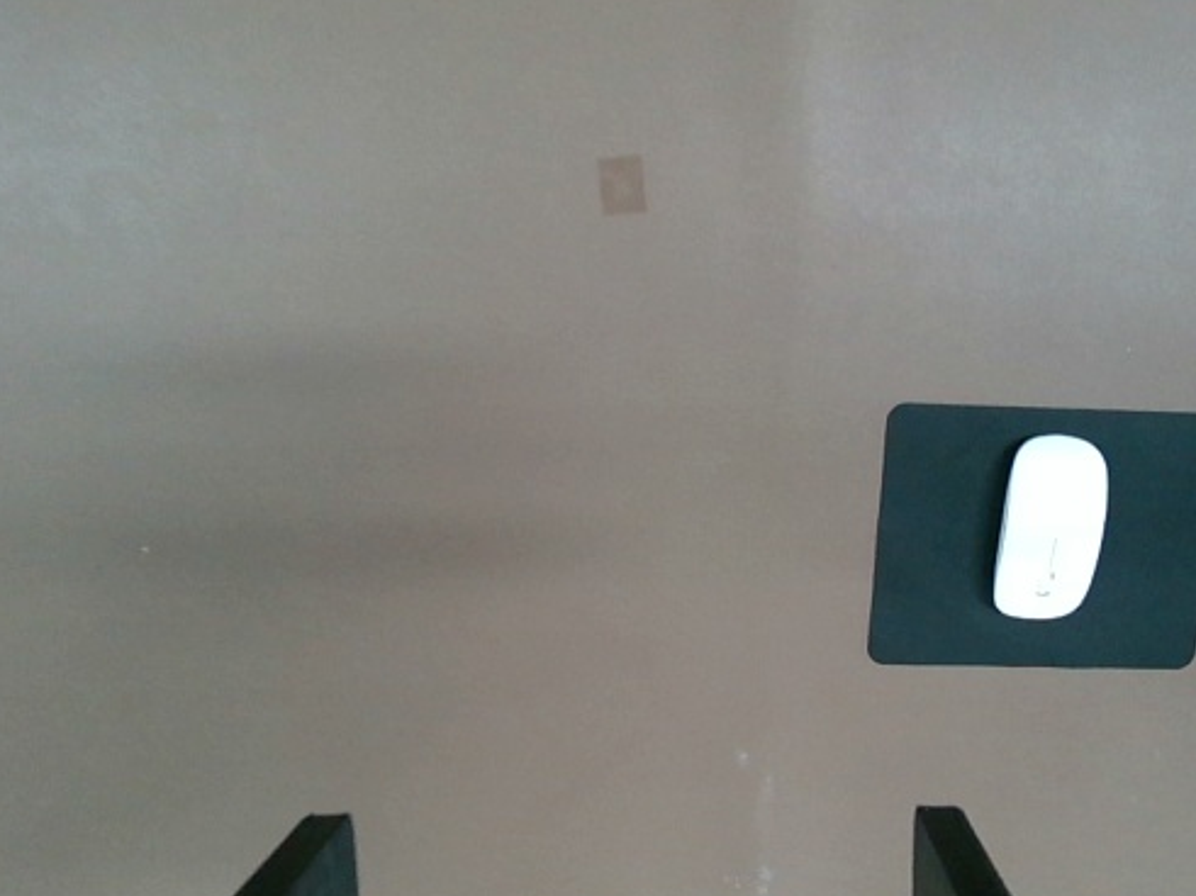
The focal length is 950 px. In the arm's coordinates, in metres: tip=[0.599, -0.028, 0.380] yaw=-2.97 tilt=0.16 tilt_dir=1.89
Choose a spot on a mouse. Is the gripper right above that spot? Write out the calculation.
Mouse: at (1058, 490)
Where the gripper would land: (664, 412)
Gap right in the image ≈ 0.227 m
Gap up in the image ≈ -0.048 m
Image right, in the arm's axes = (cos(yaw), sin(yaw)) = (cos(-2.97), sin(-2.97)) = (-0.985, -0.171)
Image up, in the arm's axes = (-sin(yaw), cos(yaw)) = (0.171, -0.985)
Move = gap right * image right + gap up * image up = 0.227 * (-0.985, -0.171) + (-0.048) * (0.171, -0.985) = (-0.232, 0.008) m
New position = tip + move = (0.599, -0.028) + (-0.232, 0.008) = (0.367, -0.020) m
Length of the move = sqrt((-0.232)^2 + 0.008^2) = 0.232 m
Lined up (within 0.02 m)? 0.232 >= 0.02, so no
